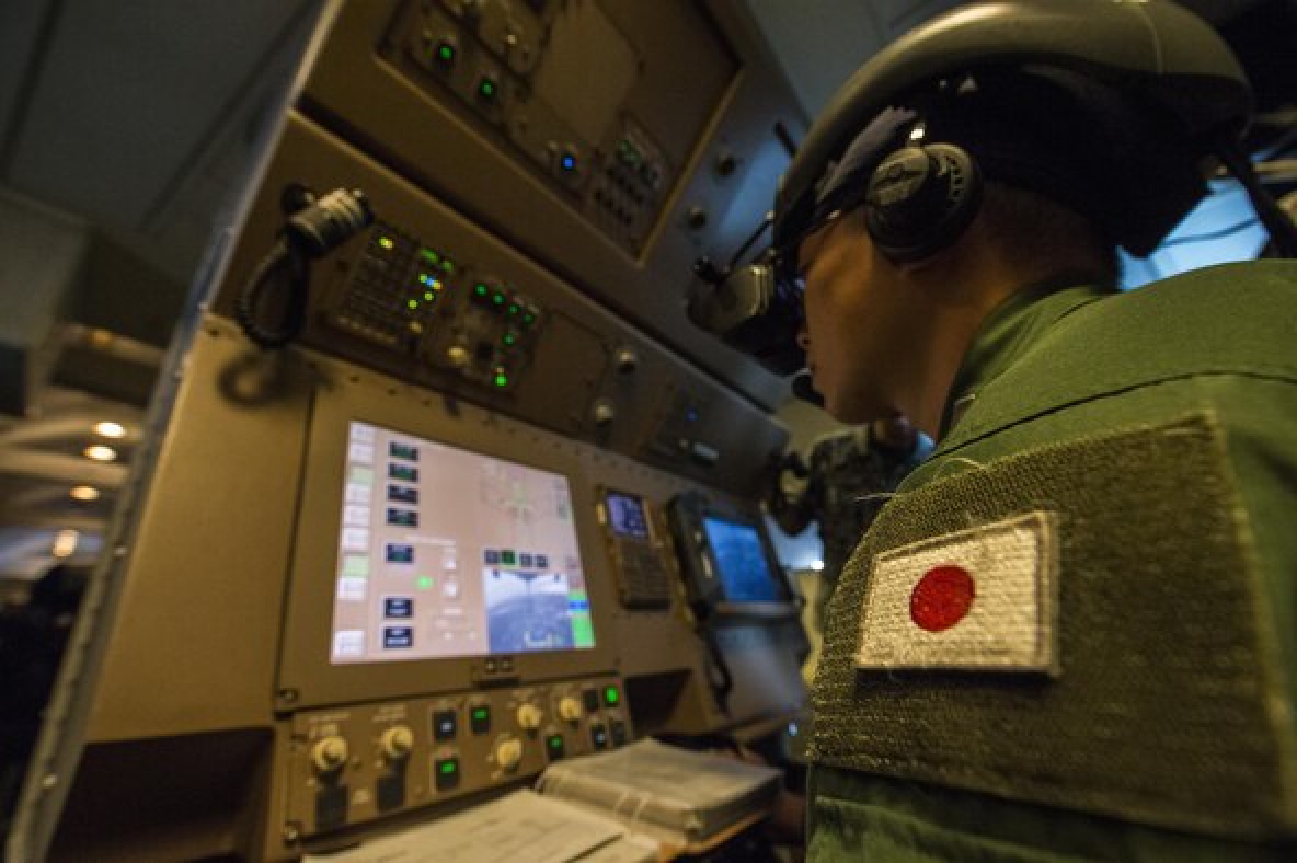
(1) Which lies at the greater depth: the display screen at (452, 555) or the headset ear cup? Answer in a sentence.
Solution: Of the display screen at (452, 555) and the headset ear cup, the more distant from the viewpoint is the display screen.
(2) How wide is the headset ear cup, so I know how far to open the claw? Answer in a sentence.
Solution: Side to side, the width of the headset ear cup is about 69 millimeters.
(3) would the display screen at (452, 555) be more than 590 millimeters across
(Y/N)
Solution: N.
(4) Distance of the display screen at (452, 555) relative to the headset ear cup at (921, 200)? Answer in a sentence.
Solution: distance from the headset ear cup at (921, 200) to the display screen at (452, 555) is roughly 518 millimeters
(5) The black cable at (296, 261) and the japanese flag patch at (967, 601): which is further from the camera? Answer in a sentence.
Solution: Between the black cable at (296, 261) and the japanese flag patch at (967, 601), the one lying at greater depth is the black cable.
